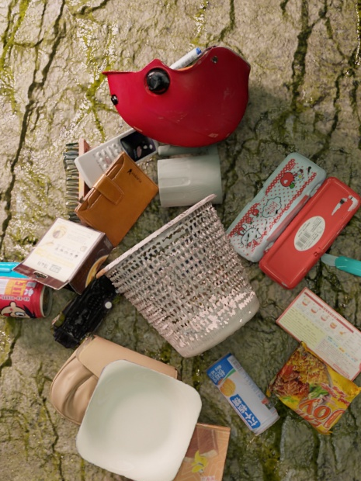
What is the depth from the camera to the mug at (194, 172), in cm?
119.9
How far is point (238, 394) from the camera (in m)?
1.13
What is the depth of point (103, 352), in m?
1.10
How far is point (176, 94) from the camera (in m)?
1.09
